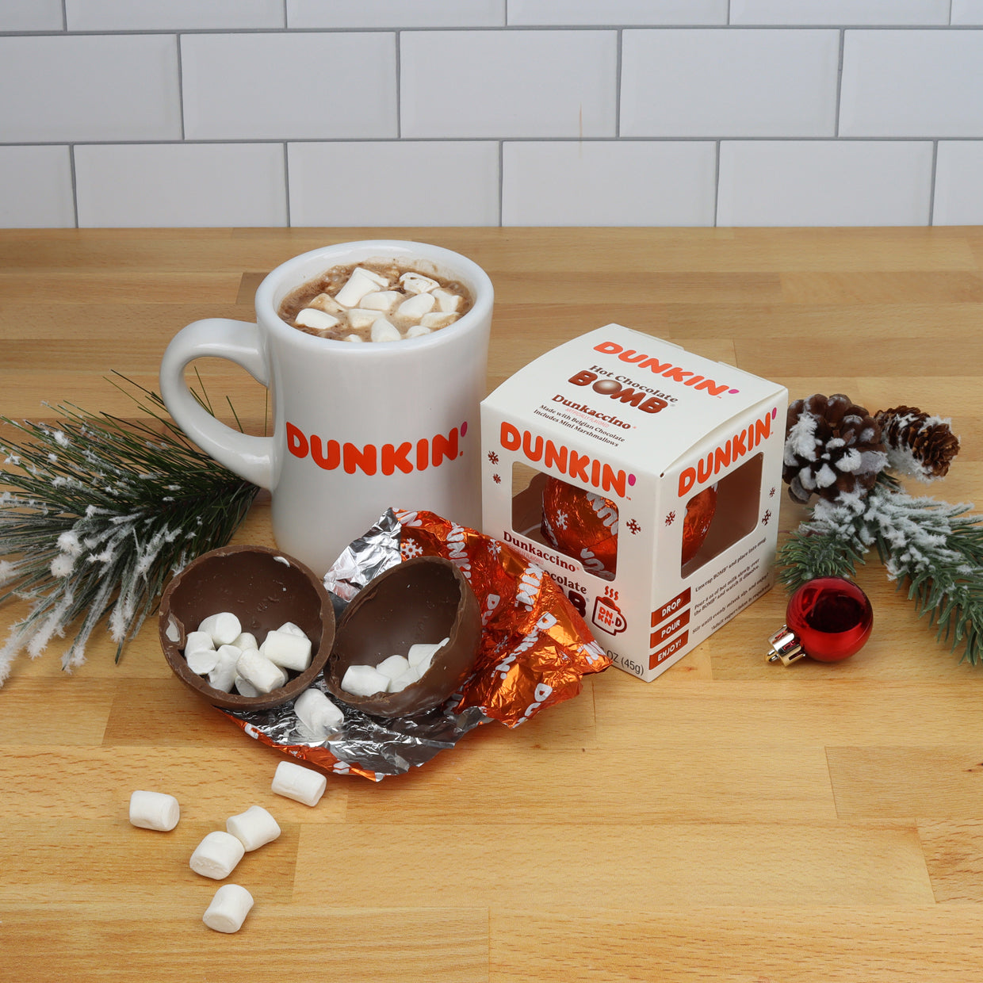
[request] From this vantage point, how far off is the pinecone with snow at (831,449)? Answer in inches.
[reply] about 27 in
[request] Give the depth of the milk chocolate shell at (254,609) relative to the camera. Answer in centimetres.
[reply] about 66 cm
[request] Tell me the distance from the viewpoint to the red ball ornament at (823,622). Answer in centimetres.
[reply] about 66 cm
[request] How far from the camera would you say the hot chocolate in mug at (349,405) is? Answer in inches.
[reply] about 26 in
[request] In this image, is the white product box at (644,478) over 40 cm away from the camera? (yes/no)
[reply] yes
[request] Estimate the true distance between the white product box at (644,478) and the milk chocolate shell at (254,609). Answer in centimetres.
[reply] about 15 cm
